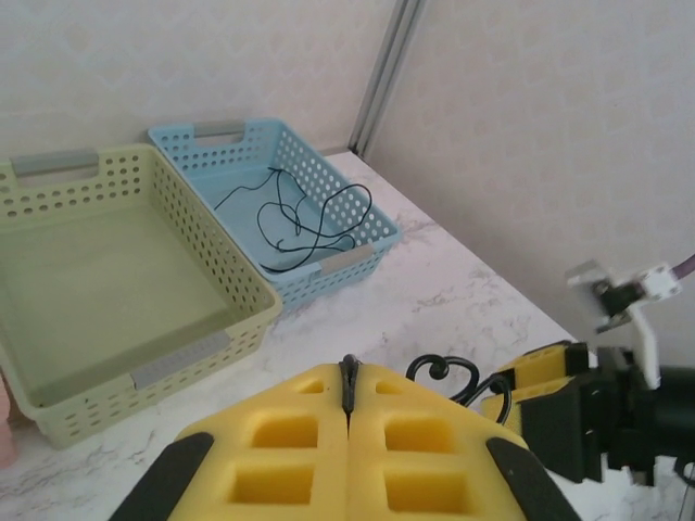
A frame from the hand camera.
Estimate depth: pixel (631,266). I need it in inches.
=> ~24.1in.
Estimate depth: pixel (429,381). I need it in inches.
=> ~19.3in.
Estimate depth: pixel (648,128). I need it in inches.
=> ~21.5in.
Estimate depth: pixel (228,22). I need it in inches.
=> ~20.6in.
Estimate depth: pixel (249,337). I need it in inches.
=> ~16.1in.
Estimate depth: pixel (325,443). I need it in inches.
=> ~2.5in.
How far does the camera sit from pixel (379,186)? I need it in inches.
=> ~30.3in.
Measure how far pixel (228,22) and pixel (249,337) are from each other. I need it in inches.
=> ~15.4in.
